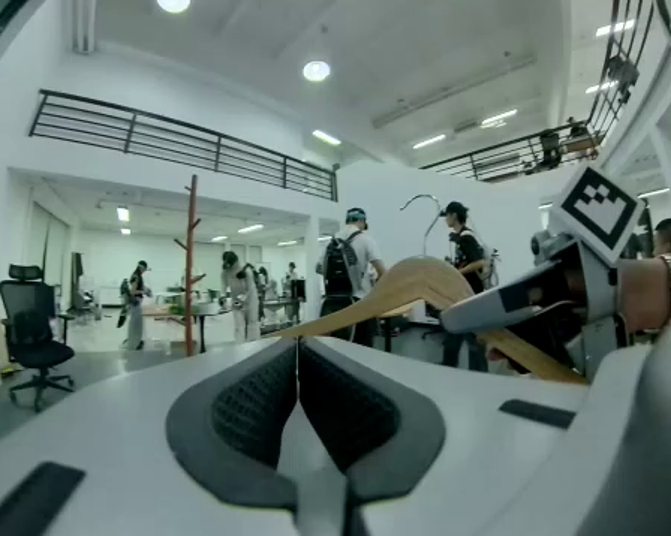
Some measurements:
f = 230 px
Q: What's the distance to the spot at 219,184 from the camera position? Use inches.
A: approximately 135.9 in
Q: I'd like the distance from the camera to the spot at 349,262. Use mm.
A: approximately 1874 mm
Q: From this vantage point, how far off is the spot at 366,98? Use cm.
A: approximately 530.4 cm
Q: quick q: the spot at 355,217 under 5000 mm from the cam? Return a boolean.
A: true
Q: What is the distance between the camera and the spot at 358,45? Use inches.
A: approximately 140.5 in
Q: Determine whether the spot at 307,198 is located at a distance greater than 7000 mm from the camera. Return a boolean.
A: false
